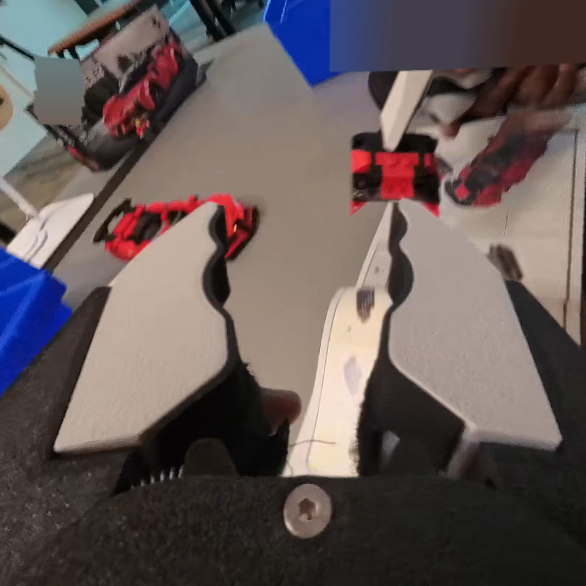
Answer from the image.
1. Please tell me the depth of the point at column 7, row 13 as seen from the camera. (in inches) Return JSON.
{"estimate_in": 164}
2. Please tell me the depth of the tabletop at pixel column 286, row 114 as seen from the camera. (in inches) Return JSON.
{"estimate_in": 19}
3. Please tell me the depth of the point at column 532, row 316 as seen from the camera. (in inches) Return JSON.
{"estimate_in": 3}
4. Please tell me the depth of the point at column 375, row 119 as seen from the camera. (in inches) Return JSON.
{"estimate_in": 15}
